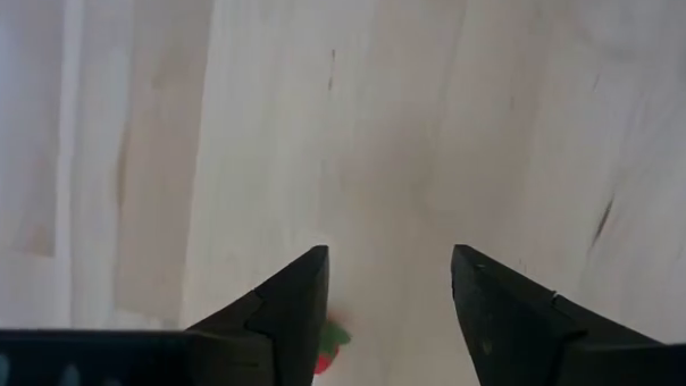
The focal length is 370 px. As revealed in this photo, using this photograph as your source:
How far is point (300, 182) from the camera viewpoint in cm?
22.0

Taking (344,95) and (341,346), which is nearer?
(344,95)

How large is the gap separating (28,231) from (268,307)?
0.878 ft

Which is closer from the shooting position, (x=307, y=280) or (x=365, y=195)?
(x=307, y=280)

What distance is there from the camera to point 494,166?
8.05 inches

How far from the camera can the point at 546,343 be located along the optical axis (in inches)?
2.16

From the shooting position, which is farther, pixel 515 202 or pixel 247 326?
pixel 515 202

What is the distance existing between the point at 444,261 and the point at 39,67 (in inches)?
10.73

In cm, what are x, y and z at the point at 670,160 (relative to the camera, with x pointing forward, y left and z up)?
(19.2, -17.5, 1.7)

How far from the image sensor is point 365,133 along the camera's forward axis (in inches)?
8.34

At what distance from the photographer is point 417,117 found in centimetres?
20.7

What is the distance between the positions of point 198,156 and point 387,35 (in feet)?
0.434

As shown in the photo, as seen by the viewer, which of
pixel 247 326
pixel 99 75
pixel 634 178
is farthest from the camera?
pixel 99 75

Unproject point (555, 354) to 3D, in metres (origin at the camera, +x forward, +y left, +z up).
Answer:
(0.052, -0.031, -0.024)

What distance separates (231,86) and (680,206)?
0.260 metres

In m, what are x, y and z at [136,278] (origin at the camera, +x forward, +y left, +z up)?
(0.243, 0.137, -0.057)

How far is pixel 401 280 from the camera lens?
220 millimetres

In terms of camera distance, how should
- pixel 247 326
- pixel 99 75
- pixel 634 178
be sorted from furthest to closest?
pixel 99 75 > pixel 634 178 > pixel 247 326

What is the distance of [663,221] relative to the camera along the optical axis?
0.196 m

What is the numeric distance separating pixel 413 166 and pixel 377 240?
0.159ft

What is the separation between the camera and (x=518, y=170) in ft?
0.666

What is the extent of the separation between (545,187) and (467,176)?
0.043m

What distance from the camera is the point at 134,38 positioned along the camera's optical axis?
222mm
